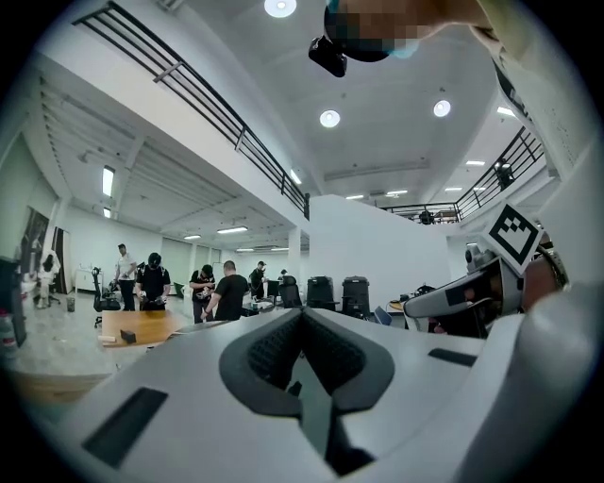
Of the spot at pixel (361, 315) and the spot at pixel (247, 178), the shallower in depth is the spot at pixel (247, 178).
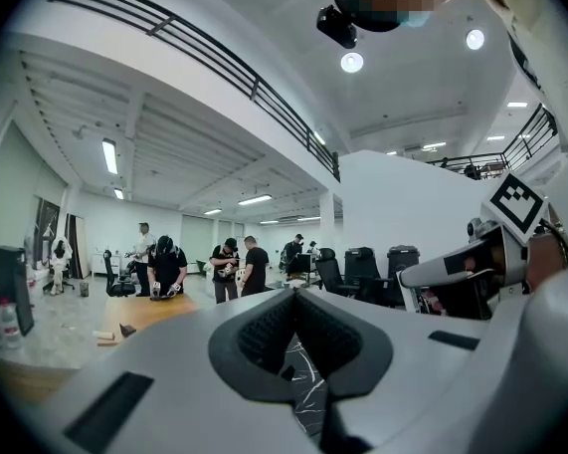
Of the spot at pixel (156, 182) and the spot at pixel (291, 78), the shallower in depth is the spot at pixel (291, 78).
